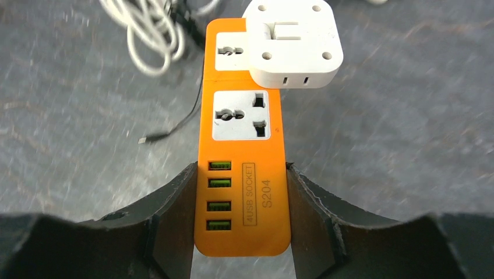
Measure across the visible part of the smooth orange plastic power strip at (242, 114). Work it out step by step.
True span ≈ 14.6 cm
Edges: (242, 18), (242, 256)
Span in pixels = 256 - 18 = 238 px
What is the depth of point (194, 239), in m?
0.124
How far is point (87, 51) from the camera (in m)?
0.328
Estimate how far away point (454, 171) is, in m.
0.281
